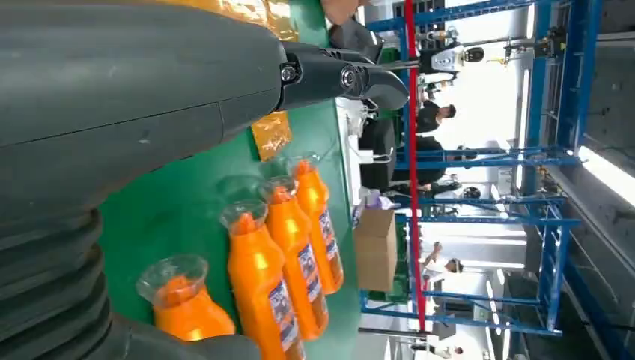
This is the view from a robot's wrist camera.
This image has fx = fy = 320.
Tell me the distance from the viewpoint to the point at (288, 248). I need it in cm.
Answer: 53.5 centimetres
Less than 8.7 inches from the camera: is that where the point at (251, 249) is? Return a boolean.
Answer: false
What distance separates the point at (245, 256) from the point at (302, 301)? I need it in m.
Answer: 0.183 metres
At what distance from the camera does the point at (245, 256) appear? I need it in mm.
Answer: 442 millimetres
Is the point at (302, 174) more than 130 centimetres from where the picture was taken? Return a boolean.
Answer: false
